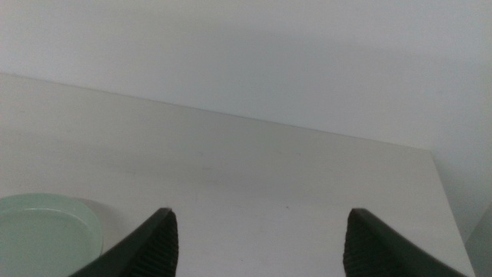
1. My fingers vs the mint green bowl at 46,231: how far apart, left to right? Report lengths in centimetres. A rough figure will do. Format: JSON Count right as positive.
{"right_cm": -24}
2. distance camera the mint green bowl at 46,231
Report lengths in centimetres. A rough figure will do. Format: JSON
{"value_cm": 41}
